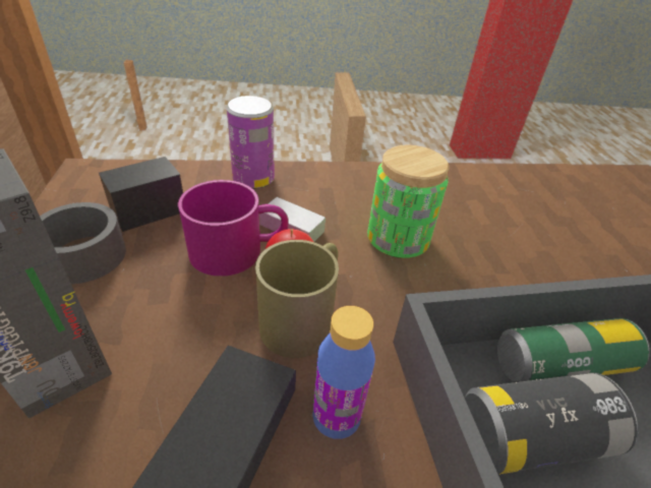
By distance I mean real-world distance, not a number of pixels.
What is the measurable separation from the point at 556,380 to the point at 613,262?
1.012 ft

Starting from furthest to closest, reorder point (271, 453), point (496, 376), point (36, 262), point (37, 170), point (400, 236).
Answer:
point (37, 170), point (400, 236), point (496, 376), point (271, 453), point (36, 262)

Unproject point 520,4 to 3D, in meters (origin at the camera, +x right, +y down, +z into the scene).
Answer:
(0.958, -1.178, 2.107)

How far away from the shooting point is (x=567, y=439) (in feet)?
1.081

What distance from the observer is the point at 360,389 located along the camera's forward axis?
1.081 feet

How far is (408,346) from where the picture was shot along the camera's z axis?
0.412 meters

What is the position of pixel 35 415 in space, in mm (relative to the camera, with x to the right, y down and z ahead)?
(-253, 149, 373)

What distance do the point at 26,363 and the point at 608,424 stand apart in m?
0.461

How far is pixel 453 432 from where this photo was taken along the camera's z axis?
0.325 m

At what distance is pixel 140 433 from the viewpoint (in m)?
0.368

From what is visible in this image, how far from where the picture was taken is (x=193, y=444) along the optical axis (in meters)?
0.330

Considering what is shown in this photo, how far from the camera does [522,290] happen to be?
1.394 ft

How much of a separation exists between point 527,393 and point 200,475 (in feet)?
0.855

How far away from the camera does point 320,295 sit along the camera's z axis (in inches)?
15.15

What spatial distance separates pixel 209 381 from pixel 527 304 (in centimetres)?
31.7

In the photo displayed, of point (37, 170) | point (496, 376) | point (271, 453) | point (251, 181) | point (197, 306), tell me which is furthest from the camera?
point (37, 170)

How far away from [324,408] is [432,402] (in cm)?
9.1

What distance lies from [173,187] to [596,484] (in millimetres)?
554

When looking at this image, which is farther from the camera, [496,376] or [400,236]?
[400,236]

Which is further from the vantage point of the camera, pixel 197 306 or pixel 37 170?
pixel 37 170

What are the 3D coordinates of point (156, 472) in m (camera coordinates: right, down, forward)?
(-0.124, 0.167, 0.313)

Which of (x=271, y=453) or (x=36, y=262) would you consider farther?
(x=271, y=453)

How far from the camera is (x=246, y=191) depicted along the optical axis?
0.529 m
